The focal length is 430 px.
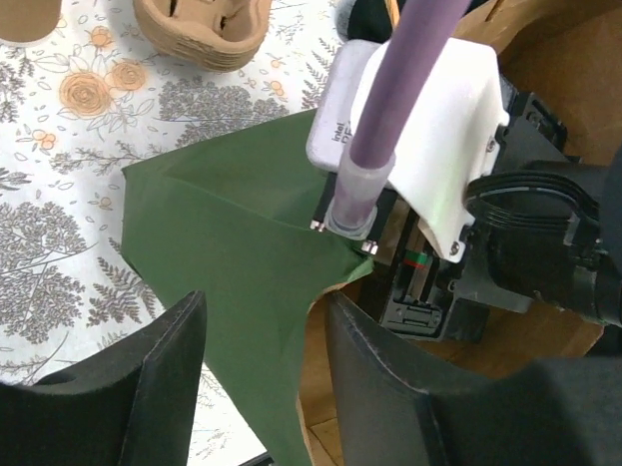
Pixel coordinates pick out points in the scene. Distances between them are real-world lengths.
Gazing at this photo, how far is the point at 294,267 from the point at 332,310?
28 millimetres

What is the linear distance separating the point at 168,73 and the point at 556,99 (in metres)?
0.308

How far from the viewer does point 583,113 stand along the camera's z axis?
0.700 ft

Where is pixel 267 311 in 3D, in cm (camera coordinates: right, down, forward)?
(-1.7, 2.9, 15.8)

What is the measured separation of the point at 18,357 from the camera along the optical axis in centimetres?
29.0

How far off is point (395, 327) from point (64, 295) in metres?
0.258

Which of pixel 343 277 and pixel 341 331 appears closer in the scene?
pixel 341 331

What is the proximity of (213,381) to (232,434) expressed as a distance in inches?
1.87

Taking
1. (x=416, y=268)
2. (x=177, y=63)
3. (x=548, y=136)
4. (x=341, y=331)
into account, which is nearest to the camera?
(x=341, y=331)

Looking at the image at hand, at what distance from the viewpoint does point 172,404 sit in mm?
88

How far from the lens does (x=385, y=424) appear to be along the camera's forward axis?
0.068 m

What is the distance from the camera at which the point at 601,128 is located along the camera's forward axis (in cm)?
21.0

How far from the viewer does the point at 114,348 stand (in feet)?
0.291

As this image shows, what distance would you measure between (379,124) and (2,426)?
6.5 cm

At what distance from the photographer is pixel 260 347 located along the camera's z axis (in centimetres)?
16.0

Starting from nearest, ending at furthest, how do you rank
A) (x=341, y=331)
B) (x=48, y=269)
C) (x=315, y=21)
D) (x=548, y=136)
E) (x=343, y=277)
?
(x=341, y=331) < (x=343, y=277) < (x=548, y=136) < (x=48, y=269) < (x=315, y=21)

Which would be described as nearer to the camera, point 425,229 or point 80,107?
point 425,229

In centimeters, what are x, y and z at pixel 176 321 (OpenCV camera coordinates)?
(-3.5, 2.3, 10.7)

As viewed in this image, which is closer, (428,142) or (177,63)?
(428,142)

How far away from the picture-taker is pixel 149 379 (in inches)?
2.94

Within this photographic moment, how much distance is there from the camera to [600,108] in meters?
0.208

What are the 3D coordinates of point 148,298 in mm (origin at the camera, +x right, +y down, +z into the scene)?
(-134, 54, 340)

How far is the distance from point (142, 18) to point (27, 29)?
85 millimetres
